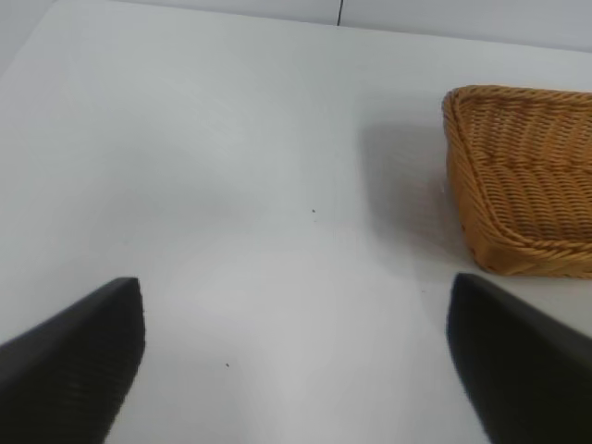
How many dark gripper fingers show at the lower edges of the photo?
There are two dark gripper fingers.
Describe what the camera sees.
The camera looks down on a mostly bare white surface with a few tiny dark specks on it. A brown woven container sits at the right, partly cut off by the edge of the photo. Two blurry dark shapes, likely the gripper's fingers, reach in from the lower corners.
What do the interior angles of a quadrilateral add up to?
The interior angles of a quadrilateral add up to 360 degrees.
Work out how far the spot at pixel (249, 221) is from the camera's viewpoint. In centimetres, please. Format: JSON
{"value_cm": 45.0}
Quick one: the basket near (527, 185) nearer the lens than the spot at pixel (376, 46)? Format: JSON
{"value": true}
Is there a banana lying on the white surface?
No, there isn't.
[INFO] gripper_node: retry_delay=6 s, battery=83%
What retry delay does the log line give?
6 s
